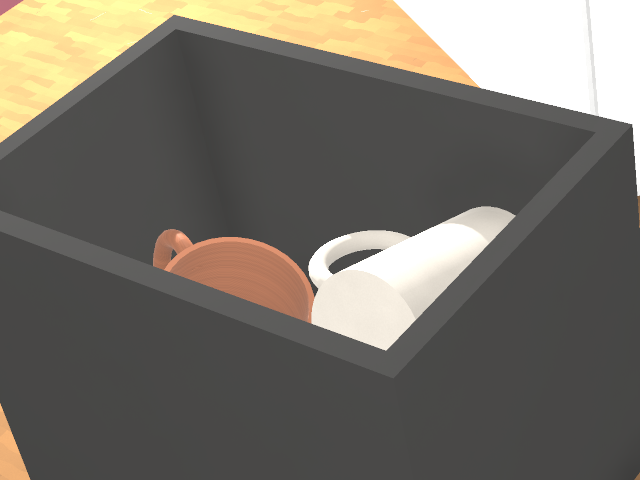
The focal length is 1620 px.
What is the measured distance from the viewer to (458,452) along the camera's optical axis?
2.368 ft

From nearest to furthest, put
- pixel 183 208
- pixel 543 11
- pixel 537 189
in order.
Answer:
pixel 537 189, pixel 183 208, pixel 543 11

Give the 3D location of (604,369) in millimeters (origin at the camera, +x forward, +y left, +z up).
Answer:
(823, -144, -66)

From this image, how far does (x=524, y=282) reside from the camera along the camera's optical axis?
0.730 meters

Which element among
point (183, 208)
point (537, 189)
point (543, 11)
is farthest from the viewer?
point (543, 11)

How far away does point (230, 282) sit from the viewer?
2.877 ft

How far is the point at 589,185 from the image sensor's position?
0.756 meters

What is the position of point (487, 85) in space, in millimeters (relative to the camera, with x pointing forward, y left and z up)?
(1222, -126, 116)

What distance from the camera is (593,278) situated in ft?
2.577

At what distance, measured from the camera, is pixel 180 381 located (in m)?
0.772

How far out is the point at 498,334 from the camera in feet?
2.372

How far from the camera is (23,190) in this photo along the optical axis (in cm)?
86.9

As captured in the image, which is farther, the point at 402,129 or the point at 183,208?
the point at 183,208

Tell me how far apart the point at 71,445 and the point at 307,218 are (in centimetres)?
19.3

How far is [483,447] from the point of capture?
29.12 inches

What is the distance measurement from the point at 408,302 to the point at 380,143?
0.523 ft

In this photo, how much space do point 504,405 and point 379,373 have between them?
10.3 centimetres

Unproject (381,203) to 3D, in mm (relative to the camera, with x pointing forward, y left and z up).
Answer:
(908, -34, 20)

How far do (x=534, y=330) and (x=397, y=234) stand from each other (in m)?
0.125

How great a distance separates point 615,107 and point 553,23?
6.8 centimetres

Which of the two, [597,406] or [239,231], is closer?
[597,406]

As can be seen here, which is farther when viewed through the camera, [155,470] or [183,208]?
[183,208]

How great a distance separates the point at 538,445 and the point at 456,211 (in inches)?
5.82
